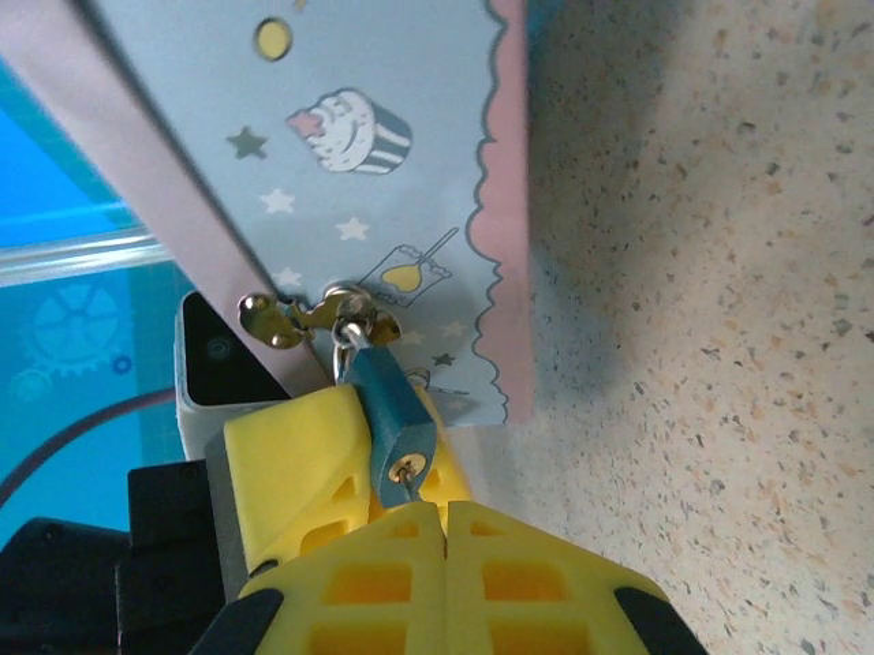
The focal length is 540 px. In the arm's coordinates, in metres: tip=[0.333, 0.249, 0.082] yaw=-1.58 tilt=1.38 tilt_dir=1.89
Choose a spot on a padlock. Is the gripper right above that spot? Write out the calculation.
Padlock: at (402, 423)
Going straight down, the gripper lands at: (812, 453)
Offset right in the image ~ -0.018 m
Offset up in the image ~ 0.009 m
Image right, in the arm's axes = (cos(yaw), sin(yaw)) = (cos(-1.58), sin(-1.58)) = (-0.009, -1.000)
Image up, in the arm's axes = (-sin(yaw), cos(yaw)) = (1.000, -0.009)
Move = offset right * image right + offset up * image up = -0.018 * (-0.009, -1.000) + 0.009 * (1.000, -0.009) = (0.009, 0.018) m
New position = tip + move = (0.333, 0.249) + (0.009, 0.018) = (0.342, 0.267) m
Distance to move = sqrt(0.009**2 + 0.018**2) = 0.02012 m
Lined up (within 0.02 m)? 0.02012 >= 0.02, so no
